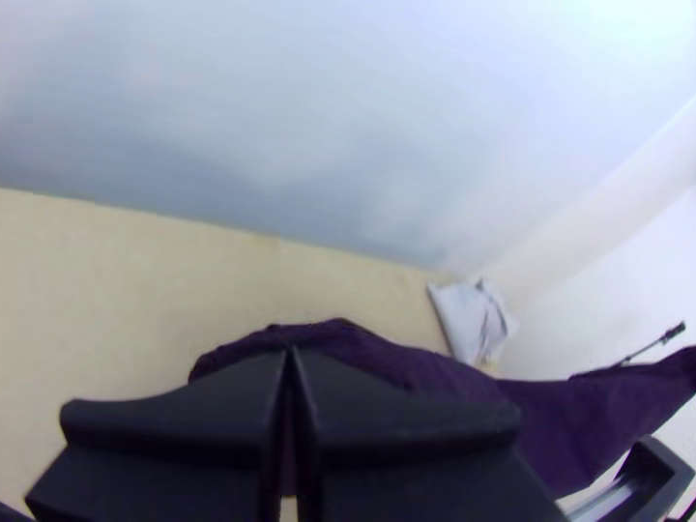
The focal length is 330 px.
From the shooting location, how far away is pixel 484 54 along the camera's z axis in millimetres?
434

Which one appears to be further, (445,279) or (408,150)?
(445,279)

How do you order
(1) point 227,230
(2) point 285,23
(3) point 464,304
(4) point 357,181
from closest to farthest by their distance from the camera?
(2) point 285,23 < (1) point 227,230 < (4) point 357,181 < (3) point 464,304

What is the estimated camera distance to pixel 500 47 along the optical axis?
1.393ft

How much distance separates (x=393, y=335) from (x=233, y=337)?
0.975ft

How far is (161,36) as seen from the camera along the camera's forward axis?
0.976 feet

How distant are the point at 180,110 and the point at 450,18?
419 mm

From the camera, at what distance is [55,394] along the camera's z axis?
0.21 meters

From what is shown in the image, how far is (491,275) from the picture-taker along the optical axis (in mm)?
1273

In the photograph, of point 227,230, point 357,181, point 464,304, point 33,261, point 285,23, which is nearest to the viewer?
point 33,261

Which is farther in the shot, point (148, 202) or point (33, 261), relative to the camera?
point (148, 202)

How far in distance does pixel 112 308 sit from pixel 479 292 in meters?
0.75

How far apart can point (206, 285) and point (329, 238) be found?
418mm

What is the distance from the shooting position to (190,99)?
39.2cm

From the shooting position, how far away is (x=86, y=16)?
225 millimetres

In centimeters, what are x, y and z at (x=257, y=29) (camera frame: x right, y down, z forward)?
(-10.0, -29.6, 33.7)

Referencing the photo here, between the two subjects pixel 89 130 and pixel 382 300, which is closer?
pixel 89 130

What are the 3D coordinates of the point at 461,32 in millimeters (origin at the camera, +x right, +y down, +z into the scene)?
(188, -338, 396)

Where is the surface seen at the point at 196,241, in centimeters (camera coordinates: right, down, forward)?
(-20.5, -2.8, 42.1)

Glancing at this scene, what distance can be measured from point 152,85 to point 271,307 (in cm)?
35.7

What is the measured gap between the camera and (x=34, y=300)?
0.24 meters

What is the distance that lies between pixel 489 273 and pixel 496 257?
0.13m

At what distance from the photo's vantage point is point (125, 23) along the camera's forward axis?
26.0cm
